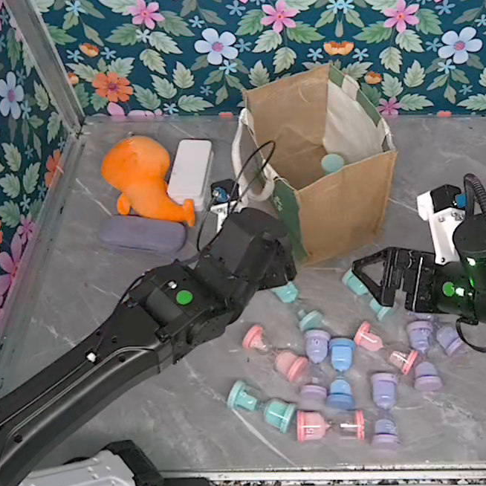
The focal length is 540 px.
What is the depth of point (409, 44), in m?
1.119
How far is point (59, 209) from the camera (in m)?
1.100
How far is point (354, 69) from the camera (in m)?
1.162
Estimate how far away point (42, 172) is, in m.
1.148
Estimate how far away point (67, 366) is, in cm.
46.6
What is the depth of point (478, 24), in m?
1.085
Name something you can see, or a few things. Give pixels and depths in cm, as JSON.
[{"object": "teal hourglass near bag", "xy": [310, 320], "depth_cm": 89.4}, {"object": "purple hourglass", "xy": [316, 341], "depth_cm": 87.0}, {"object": "blue hourglass", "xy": [341, 349], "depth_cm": 87.7}, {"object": "orange plush toy", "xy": [137, 167], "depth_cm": 105.2}, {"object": "white rectangular box", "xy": [193, 160], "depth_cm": 108.6}]
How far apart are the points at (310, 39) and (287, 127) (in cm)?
18.6
